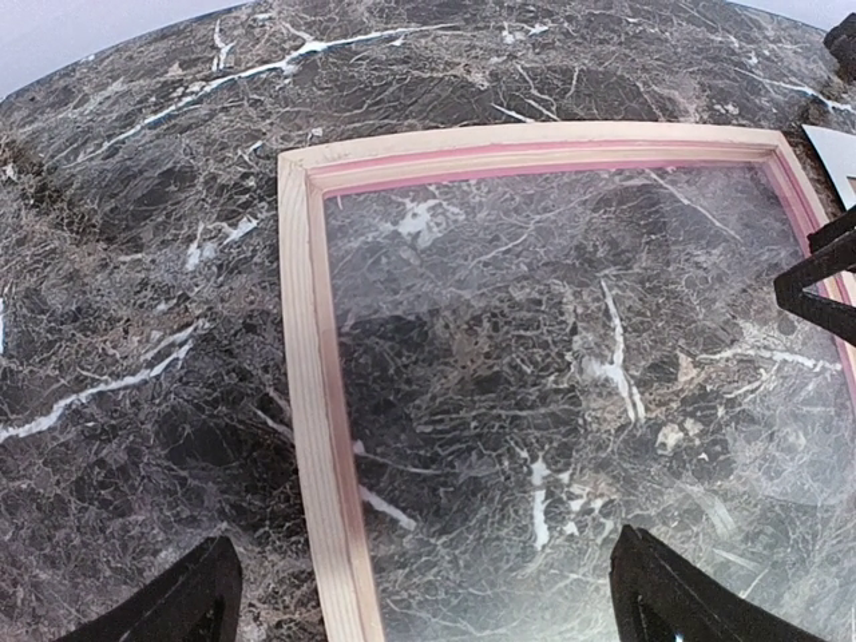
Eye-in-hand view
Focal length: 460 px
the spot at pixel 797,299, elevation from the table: 5 centimeters.
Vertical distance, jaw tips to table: 9 centimeters.
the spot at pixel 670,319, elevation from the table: 0 centimeters.
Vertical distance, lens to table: 19 centimeters.
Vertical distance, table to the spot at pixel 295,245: 2 centimeters.
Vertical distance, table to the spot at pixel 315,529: 2 centimeters.
